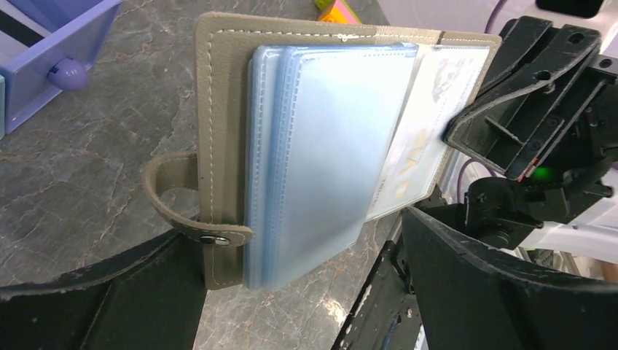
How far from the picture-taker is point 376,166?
0.14m

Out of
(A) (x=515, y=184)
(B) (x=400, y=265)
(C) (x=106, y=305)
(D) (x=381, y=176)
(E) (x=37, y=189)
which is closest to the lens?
(C) (x=106, y=305)

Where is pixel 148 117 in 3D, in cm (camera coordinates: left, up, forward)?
(12.9, 4.6, 24.4)

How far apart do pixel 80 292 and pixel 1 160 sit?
0.18 metres

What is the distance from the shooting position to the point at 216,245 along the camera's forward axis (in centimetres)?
10.3

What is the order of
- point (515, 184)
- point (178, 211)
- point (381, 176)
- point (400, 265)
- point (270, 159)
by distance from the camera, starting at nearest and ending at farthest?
1. point (270, 159)
2. point (381, 176)
3. point (178, 211)
4. point (515, 184)
5. point (400, 265)

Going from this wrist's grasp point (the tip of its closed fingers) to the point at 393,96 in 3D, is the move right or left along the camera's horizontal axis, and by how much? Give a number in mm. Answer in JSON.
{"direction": "right", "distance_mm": 33}

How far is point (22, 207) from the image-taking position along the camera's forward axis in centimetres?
18.2

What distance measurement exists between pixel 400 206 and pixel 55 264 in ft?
0.69

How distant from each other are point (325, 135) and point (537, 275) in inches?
2.68

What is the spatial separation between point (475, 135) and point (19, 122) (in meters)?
0.28

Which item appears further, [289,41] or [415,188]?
[415,188]

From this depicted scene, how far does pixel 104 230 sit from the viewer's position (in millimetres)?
206

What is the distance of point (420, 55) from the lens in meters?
0.12

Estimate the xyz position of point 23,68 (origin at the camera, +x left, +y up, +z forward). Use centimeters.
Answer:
(12.7, 4.7, 13.7)

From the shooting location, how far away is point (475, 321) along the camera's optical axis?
0.08 meters

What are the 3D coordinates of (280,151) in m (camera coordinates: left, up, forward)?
(0.010, 0.007, 0.094)

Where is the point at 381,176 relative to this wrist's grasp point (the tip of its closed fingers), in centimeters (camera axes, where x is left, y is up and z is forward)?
(-3.5, 1.8, 0.5)

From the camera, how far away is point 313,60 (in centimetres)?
8.6

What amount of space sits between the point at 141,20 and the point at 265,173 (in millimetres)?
242

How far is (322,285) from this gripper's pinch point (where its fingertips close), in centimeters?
20.0

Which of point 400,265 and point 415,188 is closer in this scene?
point 415,188

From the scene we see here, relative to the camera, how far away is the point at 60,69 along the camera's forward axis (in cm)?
17.2

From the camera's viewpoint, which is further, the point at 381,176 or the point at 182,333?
the point at 381,176

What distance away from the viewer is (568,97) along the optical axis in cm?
21.4

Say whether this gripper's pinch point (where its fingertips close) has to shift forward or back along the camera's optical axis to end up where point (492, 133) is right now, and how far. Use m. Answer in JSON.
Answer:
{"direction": "forward", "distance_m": 0.055}

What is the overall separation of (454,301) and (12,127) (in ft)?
0.81
